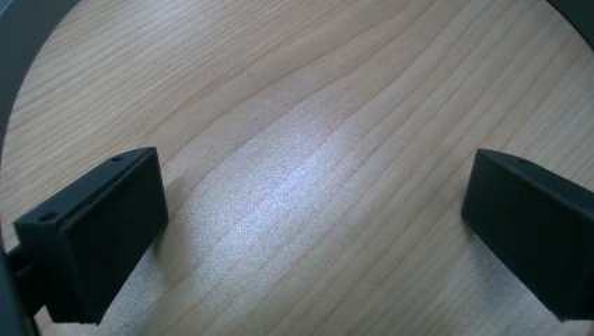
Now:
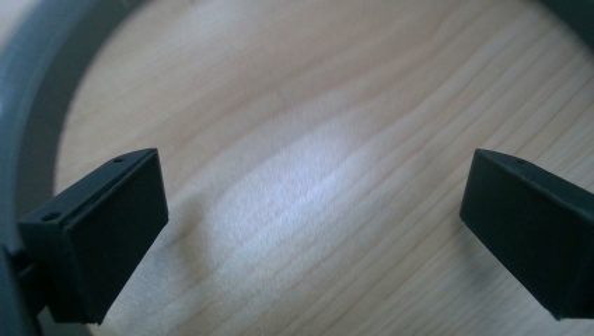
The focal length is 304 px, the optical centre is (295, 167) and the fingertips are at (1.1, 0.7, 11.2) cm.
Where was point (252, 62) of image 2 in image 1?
[218, 44]
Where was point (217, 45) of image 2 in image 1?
[178, 28]
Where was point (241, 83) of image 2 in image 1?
[207, 66]
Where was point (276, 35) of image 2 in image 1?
[242, 15]
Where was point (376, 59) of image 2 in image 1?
[350, 34]
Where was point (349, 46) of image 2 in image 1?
[321, 22]
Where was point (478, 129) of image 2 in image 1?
[461, 96]
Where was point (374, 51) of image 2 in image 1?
[348, 25]
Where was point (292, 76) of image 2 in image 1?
[262, 56]
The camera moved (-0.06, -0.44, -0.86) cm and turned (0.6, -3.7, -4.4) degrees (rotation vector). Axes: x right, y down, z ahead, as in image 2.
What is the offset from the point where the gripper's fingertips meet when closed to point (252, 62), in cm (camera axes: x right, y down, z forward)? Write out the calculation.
Match in image 1: (218, 44)
Lens distortion: small
Without the rotation = (218, 44) rotated by (-0.6, 3.7, 4.4) degrees = (248, 45)
Disparity in y = 45 - 62 = -17 px
Pixels from centre = 45 - 167 = -122 px
Depth = (focal length * move down - pixels from centre * move ahead) / disparity = (304 * (-0.44) - (-122) * (-0.86)) / (-17) = (-133.76 - 104.92) / (-17) = -238.68 / (-17) = 14.0 cm
Right of the camera = (x - centre x) * depth / focal length = (252 - 295) * 14.0 / 304 = -2.0 cm
Down from the camera = (y - centre y) * depth / focal length = (62 - 167) * 14.0 / 304 = -4.8 cm
From the fingertips = (right, down, depth) - fingertips = (-2.0, -4.8, 14.0) - (1.1, 0.7, 11.2) = (-3.1, -5.5, 2.8) cm
If I closed now, would that point be between the fingertips? no
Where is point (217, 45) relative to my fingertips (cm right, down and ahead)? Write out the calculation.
Match in image 1: (178, 28)
Lens distortion: small
Without the rotation = (178, 28) rotated by (-0.6, 3.7, 4.4) degrees = (211, 27)
Disparity in y = 27 - 45 = -18 px
Pixels from centre = 27 - 167 = -140 px
Depth = (focal length * move down - pixels from centre * move ahead) / disparity = (304 * (-0.44) - (-140) * (-0.86)) / (-18) = (-133.76 - 120.4) / (-18) = -254.16 / (-18) = 14.1 cm
Right of the camera = (x - centre x) * depth / focal length = (217 - 295) * 14.1 / 304 = -3.6 cm
Down from the camera = (y - centre y) * depth / focal length = (45 - 167) * 14.1 / 304 = -5.7 cm
From the fingertips = (right, down, depth) - fingertips = (-3.6, -5.7, 14.1) - (1.1, 0.7, 11.2) = (-4.7, -6.4, 2.9) cm
If I closed now, would that point be between the fingertips? no
